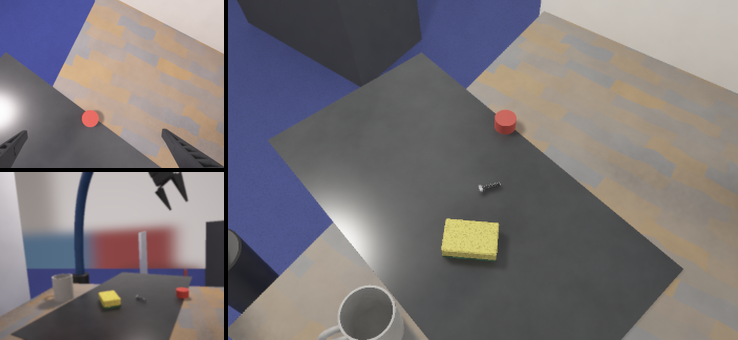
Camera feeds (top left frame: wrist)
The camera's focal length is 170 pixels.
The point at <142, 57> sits 0.50 meters from the camera.
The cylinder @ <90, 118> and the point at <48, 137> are 0.11 meters apart.
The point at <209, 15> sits 0.45 meters from the camera.
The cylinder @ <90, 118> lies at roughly 0.41 meters from the camera.
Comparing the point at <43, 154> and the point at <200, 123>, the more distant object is the point at <200, 123>.
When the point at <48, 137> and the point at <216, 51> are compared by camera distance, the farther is the point at <216, 51>.
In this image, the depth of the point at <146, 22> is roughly 0.52 meters.
